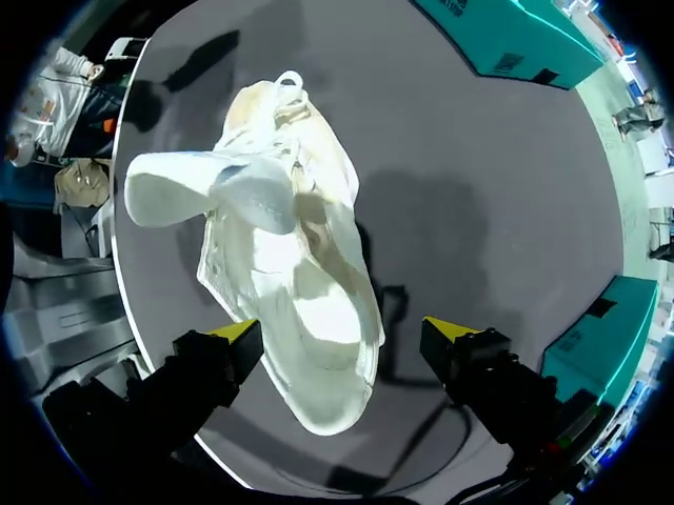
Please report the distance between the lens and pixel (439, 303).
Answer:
That's 8.0 inches.
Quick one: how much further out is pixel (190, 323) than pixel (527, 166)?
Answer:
That's about 1.2 inches.
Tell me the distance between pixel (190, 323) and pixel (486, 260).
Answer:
Estimated: 14.1 inches.
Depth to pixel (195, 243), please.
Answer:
8.7 inches from the camera.
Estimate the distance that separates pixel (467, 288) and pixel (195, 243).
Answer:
Around 12.0 inches, point to point.
